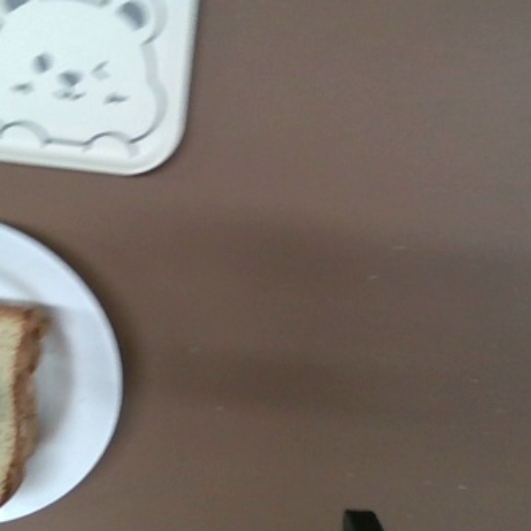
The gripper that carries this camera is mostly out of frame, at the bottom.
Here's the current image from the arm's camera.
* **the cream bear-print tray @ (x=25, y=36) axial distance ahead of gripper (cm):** 23.7
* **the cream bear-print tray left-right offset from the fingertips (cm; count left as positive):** +9.6
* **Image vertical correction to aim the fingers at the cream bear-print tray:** up
